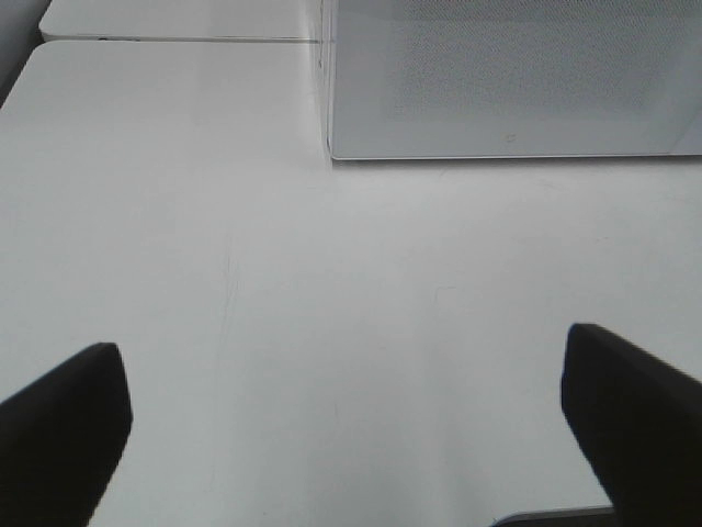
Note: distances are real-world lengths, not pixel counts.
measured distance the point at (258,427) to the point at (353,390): 7.0 centimetres.
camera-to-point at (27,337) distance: 40.7 centimetres.
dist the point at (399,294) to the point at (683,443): 35.9 centimetres.
